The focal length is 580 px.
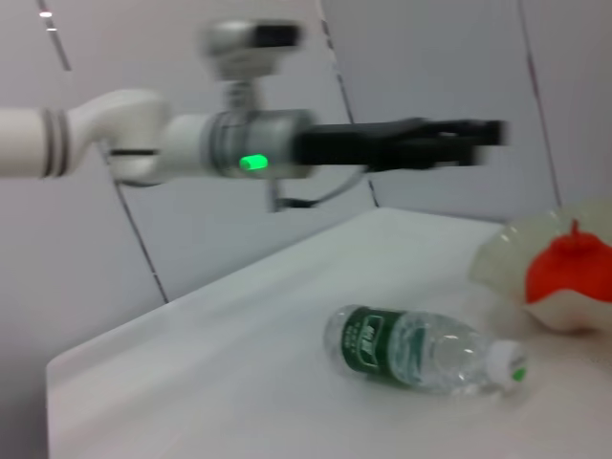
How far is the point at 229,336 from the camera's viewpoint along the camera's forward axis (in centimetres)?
72.3

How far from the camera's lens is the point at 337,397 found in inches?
20.22

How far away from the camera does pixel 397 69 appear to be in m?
0.868

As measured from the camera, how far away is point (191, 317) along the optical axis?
83.2 centimetres

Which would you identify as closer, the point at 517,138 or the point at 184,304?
the point at 517,138

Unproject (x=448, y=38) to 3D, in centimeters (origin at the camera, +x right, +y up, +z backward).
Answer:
(17.3, 24.6, -74.7)

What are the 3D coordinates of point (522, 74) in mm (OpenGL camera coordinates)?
(238, 178, -662)

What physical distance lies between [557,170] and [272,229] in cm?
49.3

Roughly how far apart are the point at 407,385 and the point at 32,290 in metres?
0.614

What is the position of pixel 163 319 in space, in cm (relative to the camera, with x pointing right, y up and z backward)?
(-22.2, -13.2, -86.3)

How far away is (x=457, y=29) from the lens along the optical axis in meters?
0.725

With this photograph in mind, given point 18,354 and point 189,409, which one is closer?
point 189,409

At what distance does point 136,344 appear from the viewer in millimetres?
800

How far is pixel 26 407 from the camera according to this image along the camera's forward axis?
87.2cm

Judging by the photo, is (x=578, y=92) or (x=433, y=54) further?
(x=433, y=54)

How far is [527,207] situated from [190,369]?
1.508 feet

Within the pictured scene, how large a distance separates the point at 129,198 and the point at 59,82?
19.1 centimetres

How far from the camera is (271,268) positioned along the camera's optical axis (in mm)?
931

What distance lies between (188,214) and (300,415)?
0.514 m

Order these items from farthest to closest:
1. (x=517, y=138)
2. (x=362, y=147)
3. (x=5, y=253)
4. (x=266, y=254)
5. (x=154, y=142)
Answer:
(x=266, y=254) → (x=5, y=253) → (x=517, y=138) → (x=154, y=142) → (x=362, y=147)

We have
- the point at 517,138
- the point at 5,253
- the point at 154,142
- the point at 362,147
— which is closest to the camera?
the point at 362,147

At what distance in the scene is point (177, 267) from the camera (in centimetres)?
94.6

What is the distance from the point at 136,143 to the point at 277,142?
0.474 feet
